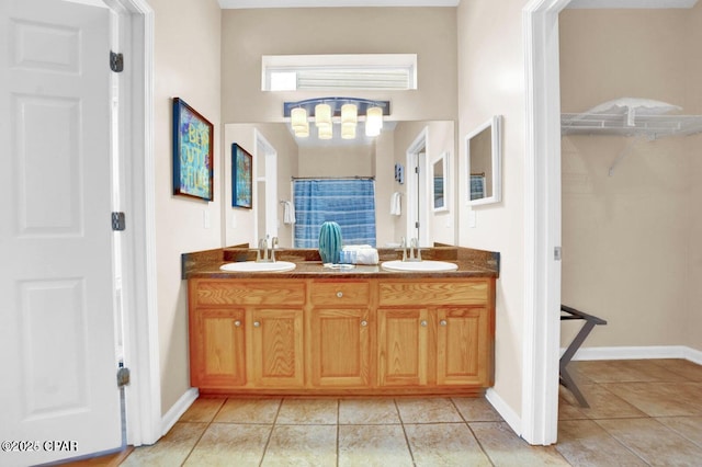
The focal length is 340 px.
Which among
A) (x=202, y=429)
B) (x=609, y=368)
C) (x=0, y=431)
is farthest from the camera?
(x=609, y=368)

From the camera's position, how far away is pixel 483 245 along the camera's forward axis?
217cm

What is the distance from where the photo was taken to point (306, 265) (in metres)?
2.37

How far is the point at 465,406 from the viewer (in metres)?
2.01

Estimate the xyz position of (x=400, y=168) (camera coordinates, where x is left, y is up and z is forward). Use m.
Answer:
(-0.38, 0.50, 2.62)

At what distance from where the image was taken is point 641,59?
8.68 ft

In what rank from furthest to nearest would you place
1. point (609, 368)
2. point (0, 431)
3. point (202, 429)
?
point (609, 368) → point (202, 429) → point (0, 431)

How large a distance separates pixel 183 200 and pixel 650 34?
142 inches

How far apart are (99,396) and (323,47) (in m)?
2.55

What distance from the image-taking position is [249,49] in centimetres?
256

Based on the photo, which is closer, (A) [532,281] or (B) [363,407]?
(A) [532,281]

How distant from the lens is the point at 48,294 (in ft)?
4.87

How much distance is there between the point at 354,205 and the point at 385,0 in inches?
59.8

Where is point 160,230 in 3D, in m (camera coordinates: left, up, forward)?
(0.96, 0.01, 1.73)

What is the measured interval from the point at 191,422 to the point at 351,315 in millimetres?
1042

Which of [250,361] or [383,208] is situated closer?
[250,361]

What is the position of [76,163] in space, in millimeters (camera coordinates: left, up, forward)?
(1228, 311, 1527)

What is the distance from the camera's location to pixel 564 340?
2.66 metres

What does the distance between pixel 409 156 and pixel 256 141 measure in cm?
118

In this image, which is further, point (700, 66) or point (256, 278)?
point (700, 66)

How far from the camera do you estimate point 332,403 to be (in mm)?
2039

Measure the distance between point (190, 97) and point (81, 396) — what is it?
5.50 ft

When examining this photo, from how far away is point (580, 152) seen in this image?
2.65 meters
